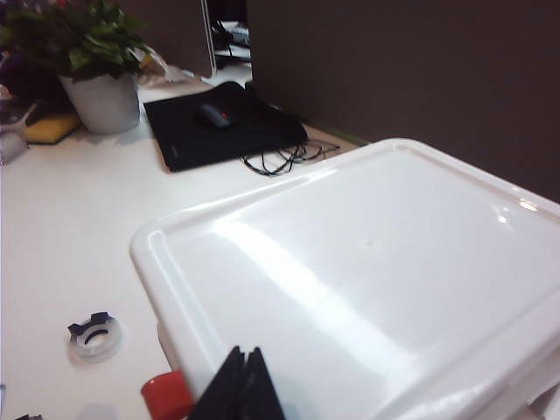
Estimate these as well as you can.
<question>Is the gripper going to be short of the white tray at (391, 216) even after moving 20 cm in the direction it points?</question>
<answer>No</answer>
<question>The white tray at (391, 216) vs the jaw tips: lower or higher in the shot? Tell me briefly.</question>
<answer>The white tray at (391, 216) is higher in the shot.</answer>
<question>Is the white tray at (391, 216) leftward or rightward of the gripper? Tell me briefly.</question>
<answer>Compared with the jaws, the white tray at (391, 216) is off to the right.</answer>
